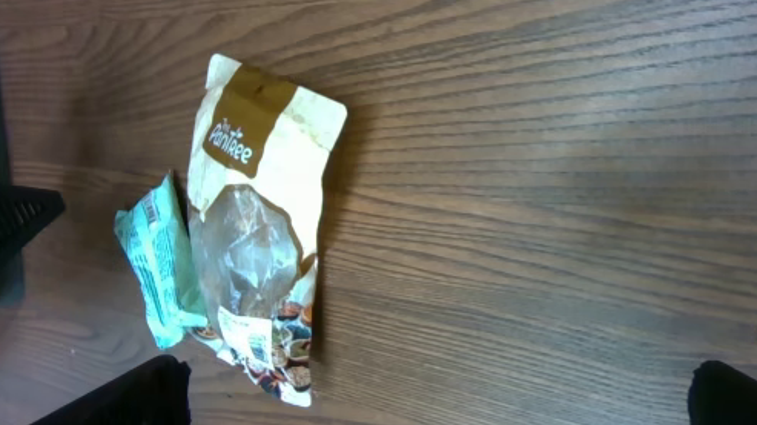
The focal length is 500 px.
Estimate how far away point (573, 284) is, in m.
0.287
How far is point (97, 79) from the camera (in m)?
0.426
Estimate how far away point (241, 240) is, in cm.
33.6
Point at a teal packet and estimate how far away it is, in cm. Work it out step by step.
Position in the image: (151, 233)
Endpoints: (142, 200), (180, 339)
Apparent span = √((180 − 142)² + (339 − 200)²) = 144 px
Physical span ≈ 11.5 cm
Distance = focal length × physical span ÷ apparent span = 500 × 11.5 ÷ 144 = 39.9 cm
